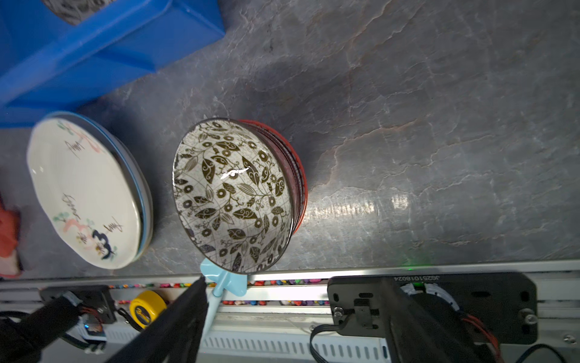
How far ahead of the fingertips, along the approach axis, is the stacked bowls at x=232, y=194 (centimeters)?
about 11.7 centimeters
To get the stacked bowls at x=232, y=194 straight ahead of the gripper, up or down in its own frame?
down
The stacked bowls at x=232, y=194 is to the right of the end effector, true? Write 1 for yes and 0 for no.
0
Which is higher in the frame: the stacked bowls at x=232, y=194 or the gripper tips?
the stacked bowls at x=232, y=194
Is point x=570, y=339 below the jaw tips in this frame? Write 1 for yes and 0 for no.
1
